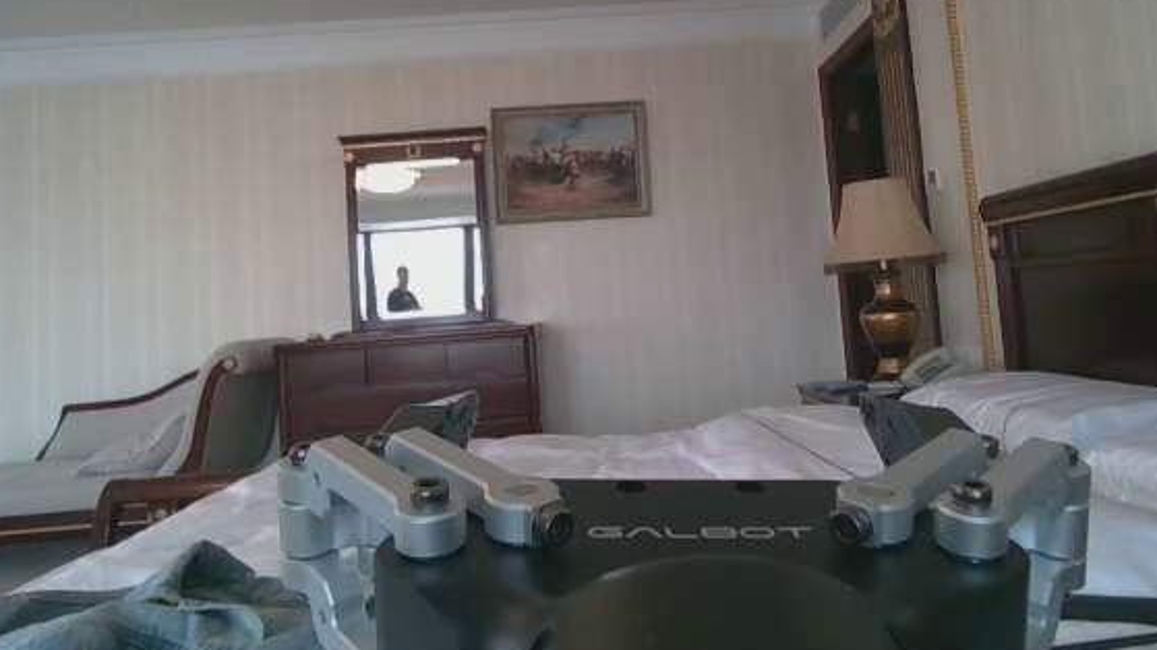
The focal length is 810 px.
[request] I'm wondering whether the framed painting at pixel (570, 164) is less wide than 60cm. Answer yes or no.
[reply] no
